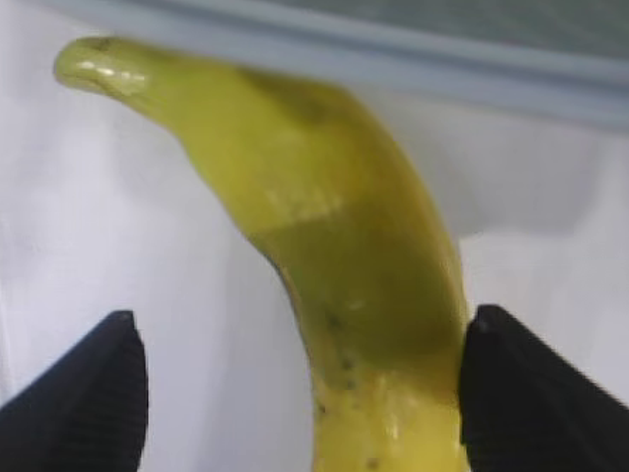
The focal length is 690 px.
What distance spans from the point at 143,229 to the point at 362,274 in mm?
65

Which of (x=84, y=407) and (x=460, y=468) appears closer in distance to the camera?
(x=84, y=407)

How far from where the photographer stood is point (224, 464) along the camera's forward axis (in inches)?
7.12

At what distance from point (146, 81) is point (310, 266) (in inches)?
2.04

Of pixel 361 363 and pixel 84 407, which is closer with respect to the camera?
pixel 84 407

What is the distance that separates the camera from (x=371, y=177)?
12.3cm

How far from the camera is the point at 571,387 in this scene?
0.09 metres

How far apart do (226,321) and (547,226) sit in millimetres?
78

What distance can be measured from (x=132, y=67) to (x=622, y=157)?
10.5 centimetres

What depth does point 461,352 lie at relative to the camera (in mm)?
126

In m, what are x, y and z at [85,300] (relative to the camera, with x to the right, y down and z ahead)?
(-0.056, 0.016, 0.172)

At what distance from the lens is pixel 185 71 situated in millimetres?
137

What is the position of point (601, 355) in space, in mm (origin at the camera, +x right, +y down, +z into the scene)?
(65, 27, 162)

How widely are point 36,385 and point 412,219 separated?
0.07m

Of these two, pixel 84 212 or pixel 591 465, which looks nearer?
pixel 591 465

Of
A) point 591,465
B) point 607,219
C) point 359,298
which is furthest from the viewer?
point 607,219

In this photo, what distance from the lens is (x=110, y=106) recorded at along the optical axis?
0.16 meters

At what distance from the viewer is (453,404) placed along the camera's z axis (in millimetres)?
128

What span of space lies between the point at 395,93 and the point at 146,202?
63 millimetres

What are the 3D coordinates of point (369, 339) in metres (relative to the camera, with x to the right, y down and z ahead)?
(0.010, 0.018, 0.126)

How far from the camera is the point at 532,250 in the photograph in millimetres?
157

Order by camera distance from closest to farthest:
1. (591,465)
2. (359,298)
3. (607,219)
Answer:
1. (591,465)
2. (359,298)
3. (607,219)

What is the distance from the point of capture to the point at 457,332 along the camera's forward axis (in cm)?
12.6
